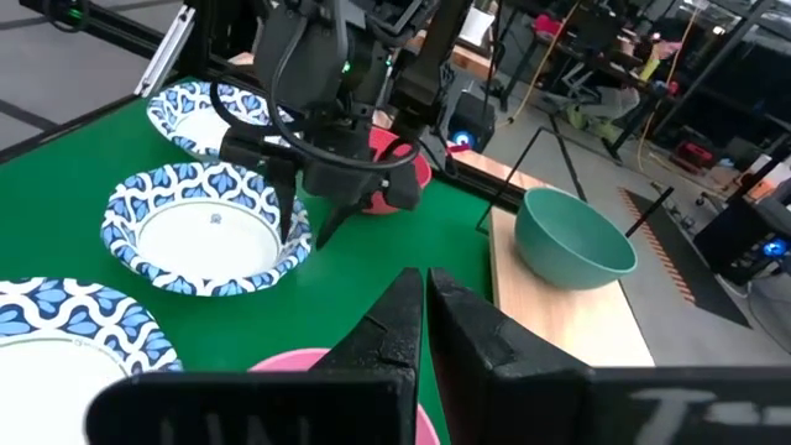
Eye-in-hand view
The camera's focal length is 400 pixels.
How about the green bowl at [556, 242], does it exceed 20 centimeters across? (yes/no)
Answer:
No
I'd like the distance from the camera to the pink bowl at [294, 360]. Tell me briefly.
Answer:
Depth: 26.7 centimeters.
